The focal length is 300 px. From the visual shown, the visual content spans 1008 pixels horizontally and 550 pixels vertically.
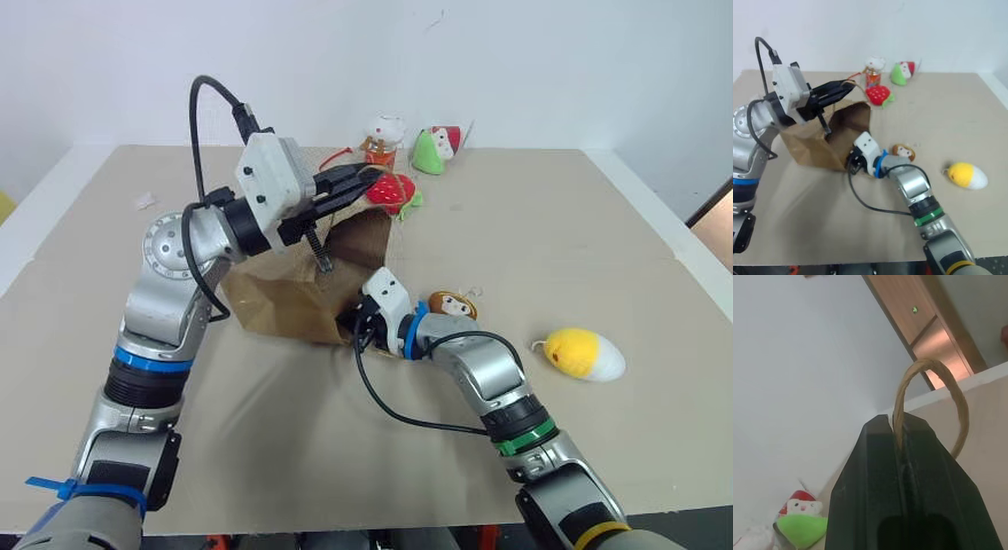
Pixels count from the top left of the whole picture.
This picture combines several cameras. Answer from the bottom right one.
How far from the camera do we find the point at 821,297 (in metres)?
0.93

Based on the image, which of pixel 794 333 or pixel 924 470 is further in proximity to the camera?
pixel 794 333

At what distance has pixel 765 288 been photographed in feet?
2.64

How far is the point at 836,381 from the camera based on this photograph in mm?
868

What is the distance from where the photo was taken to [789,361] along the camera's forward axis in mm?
793

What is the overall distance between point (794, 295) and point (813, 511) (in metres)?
0.61

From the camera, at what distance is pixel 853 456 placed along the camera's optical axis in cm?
7.3

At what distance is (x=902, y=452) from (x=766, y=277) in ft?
2.90

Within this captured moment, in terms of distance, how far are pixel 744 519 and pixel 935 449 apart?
1.949ft

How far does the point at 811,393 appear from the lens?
805 mm

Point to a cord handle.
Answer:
[929,408]

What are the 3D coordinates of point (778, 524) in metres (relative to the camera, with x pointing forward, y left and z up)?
(0.532, 0.165, -0.202)

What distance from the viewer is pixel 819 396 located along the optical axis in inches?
32.03

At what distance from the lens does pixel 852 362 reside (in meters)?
0.94

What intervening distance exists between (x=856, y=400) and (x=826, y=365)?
5.40 inches

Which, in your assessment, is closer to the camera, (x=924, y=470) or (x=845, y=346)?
(x=924, y=470)

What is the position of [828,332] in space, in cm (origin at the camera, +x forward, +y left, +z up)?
(90.3, 12.8, 24.5)
